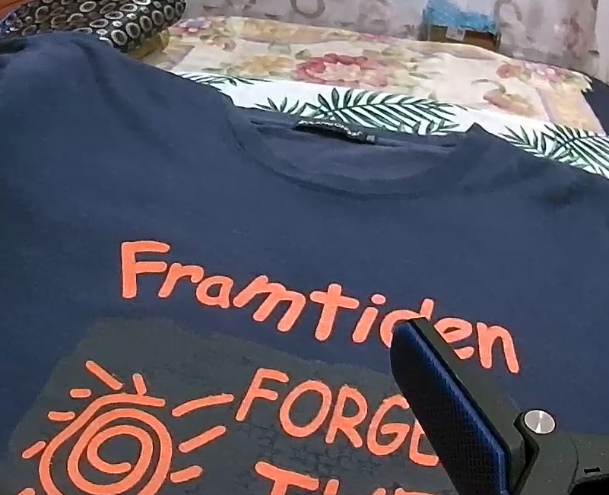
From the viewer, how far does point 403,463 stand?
0.155 metres

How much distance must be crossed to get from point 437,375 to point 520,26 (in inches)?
82.28

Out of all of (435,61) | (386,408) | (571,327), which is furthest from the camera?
(435,61)

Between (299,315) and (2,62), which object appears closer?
(299,315)

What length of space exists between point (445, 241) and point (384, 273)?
43 mm

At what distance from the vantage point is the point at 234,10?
1.993 m

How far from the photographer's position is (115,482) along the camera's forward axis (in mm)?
141

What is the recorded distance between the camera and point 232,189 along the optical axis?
271 millimetres

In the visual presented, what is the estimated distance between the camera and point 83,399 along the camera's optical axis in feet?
0.538

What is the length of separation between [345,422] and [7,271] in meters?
0.177

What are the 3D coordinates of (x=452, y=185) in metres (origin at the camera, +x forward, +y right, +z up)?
(0.278, 0.091, 0.035)

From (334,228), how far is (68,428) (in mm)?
160

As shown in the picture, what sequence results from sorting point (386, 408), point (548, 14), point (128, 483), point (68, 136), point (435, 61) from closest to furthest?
point (128, 483) → point (386, 408) → point (68, 136) → point (435, 61) → point (548, 14)

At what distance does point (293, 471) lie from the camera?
0.152 metres

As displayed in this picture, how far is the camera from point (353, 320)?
20.4 centimetres

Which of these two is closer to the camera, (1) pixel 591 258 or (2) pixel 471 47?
(1) pixel 591 258

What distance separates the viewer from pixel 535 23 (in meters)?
1.693

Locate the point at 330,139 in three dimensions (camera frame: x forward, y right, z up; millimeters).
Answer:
(314, 19, 71)

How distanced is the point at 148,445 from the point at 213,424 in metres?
0.025

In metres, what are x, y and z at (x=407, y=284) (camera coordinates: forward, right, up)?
(0.220, 0.049, -0.018)

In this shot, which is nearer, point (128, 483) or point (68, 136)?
point (128, 483)

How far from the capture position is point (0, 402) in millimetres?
157

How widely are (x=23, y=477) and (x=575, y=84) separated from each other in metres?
1.483
